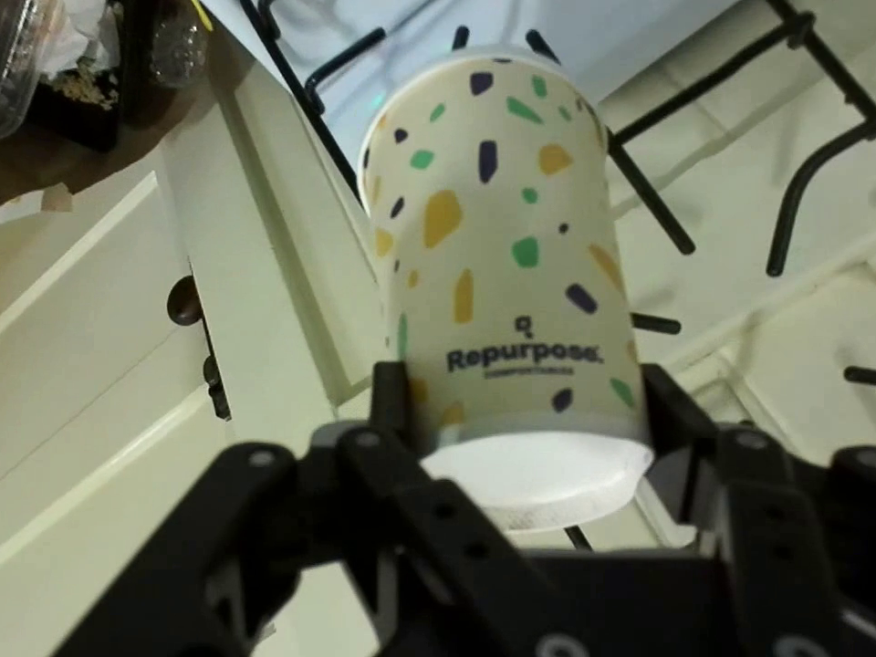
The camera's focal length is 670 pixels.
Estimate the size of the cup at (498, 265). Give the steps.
Real size ≈ 13.4 cm
Edges: (467, 47), (537, 530)
Size in pixels = √((537 − 467)² + (530 − 47)²) = 488 px
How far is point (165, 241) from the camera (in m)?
0.937
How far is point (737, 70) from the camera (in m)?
0.425
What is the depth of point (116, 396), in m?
0.863
